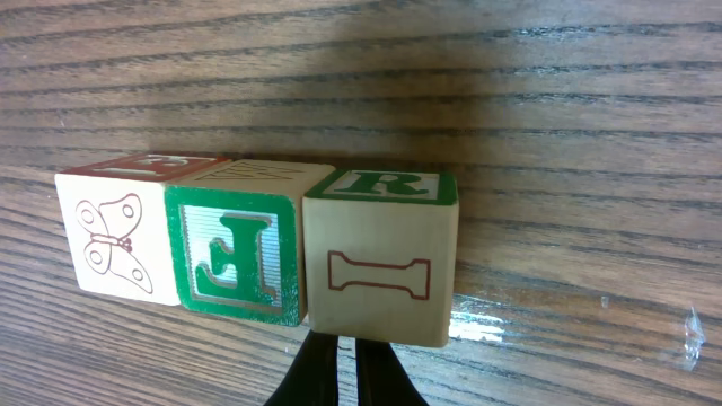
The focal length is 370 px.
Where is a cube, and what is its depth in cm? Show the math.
Pixel: (379, 214)
Endpoints: (306, 254), (453, 260)
Apparent span = √((453 - 306)² + (260 - 254)²) = 147 px
Real span ≈ 2.9 cm
Depth = focal length × real span / apparent span = 370 × 2.9 / 147 = 7.3 cm
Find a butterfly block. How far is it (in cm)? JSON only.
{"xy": [111, 191], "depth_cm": 8.0}
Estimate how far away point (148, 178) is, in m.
0.080
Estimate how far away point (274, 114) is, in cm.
9.8
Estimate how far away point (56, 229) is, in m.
0.128
